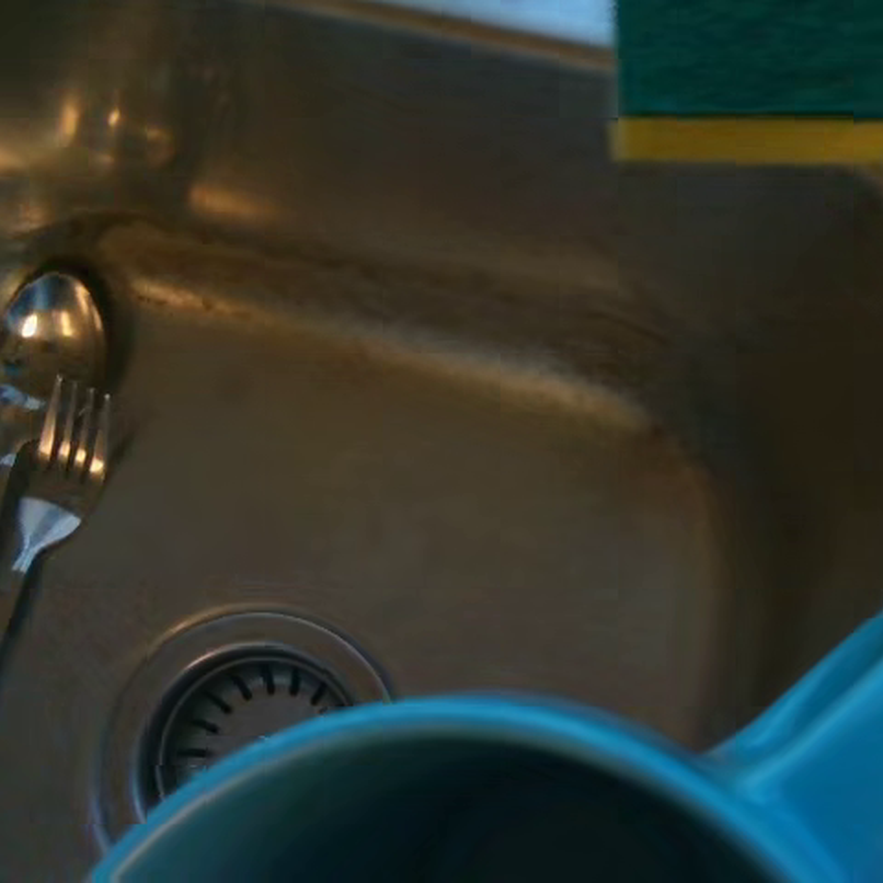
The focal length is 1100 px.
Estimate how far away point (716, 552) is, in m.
0.409
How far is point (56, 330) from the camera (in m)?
0.437
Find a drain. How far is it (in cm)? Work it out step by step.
Location: (249, 698)
Edge pixels: (157, 747), (315, 668)
Span in pixels = sqrt((315 - 157)^2 + (747 - 668)^2) = 177 px
Physical span ≈ 6.8 cm
Depth = focal length * physical span / span in pixels = 1100 * 6.8 / 177 = 42.3 cm
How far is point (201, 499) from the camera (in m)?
0.429
